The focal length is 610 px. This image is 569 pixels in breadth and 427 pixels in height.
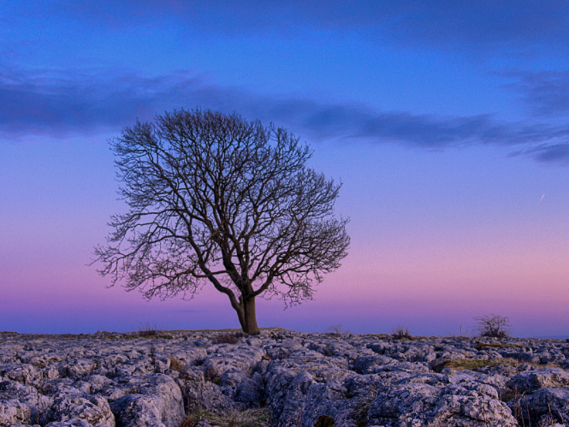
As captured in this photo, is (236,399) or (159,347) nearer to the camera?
(236,399)

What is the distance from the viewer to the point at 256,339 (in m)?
19.2

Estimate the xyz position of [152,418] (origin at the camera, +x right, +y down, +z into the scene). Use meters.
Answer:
(-1.34, 2.08, 6.00)

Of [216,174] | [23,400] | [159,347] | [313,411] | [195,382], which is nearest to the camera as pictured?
[23,400]

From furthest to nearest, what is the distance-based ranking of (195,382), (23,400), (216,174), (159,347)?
1. (216,174)
2. (159,347)
3. (195,382)
4. (23,400)

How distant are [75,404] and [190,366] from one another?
4.74 m

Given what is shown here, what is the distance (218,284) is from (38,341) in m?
10.6

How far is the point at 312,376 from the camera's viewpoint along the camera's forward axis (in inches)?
332

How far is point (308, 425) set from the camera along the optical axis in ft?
22.9

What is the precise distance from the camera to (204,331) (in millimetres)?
28117

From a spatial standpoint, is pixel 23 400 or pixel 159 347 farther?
pixel 159 347

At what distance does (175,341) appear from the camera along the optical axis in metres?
17.2

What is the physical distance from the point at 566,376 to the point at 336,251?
64.2ft

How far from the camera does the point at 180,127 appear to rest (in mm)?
26669

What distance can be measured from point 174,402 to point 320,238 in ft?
61.6

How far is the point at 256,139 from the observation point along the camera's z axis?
27.4m

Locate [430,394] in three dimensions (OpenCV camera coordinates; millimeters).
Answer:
(1335, 1675, 5615)

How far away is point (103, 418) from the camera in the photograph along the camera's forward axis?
5729mm

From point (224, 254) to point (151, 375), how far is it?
1860cm

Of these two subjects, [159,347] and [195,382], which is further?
[159,347]

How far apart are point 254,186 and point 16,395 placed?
20802mm

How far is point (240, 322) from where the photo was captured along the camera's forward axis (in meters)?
27.0

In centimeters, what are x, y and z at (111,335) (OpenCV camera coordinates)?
(-696, 493, 2387)
